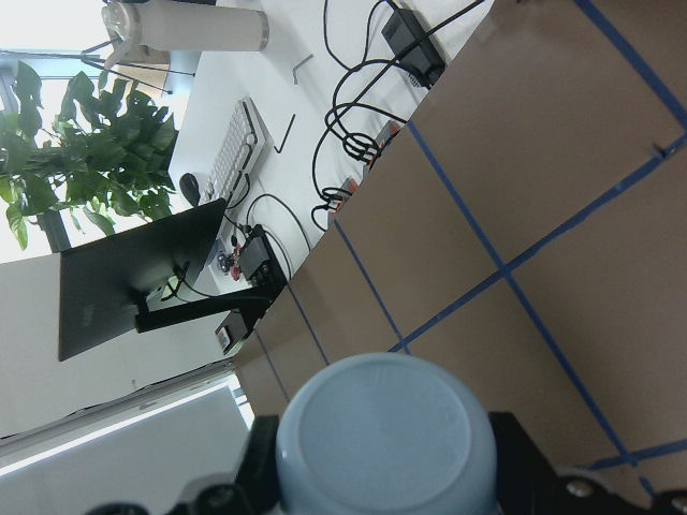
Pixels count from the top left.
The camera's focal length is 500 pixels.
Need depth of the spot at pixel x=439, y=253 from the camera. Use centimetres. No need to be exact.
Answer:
67 centimetres
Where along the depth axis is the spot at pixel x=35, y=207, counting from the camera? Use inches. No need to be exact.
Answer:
93 inches
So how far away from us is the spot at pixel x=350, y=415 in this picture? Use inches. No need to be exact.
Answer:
5 inches
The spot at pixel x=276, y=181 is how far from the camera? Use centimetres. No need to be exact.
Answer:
111 centimetres
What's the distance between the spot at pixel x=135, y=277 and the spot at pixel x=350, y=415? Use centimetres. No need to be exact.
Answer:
98 centimetres
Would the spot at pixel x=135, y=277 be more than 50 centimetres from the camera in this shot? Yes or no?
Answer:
yes
